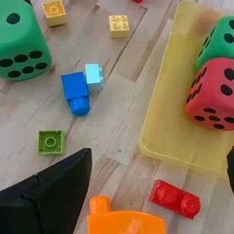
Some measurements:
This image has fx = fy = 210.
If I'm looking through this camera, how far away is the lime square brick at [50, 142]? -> Roughly 0.28 m.
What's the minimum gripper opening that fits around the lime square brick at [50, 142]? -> Just about 0.03 m.
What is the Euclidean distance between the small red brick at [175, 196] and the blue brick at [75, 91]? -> Estimated: 0.20 m.
